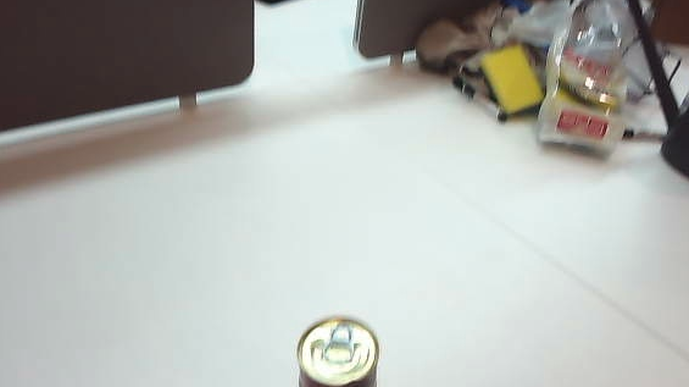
> Width across the gold pull-tab lid located at (339, 348), please. (Unit: inches)
2.0 inches.
> What's the depth to the gold pull-tab lid located at (339, 348) in inches?
14.4 inches.
> Tell me the distance between the gold pull-tab lid located at (339, 348) and the plastic bottle located at (584, 67). (Unit: inches)
26.5 inches.
> Estimate the camera's range to the plastic bottle located at (584, 67). (Unit: inches)
33.7 inches.
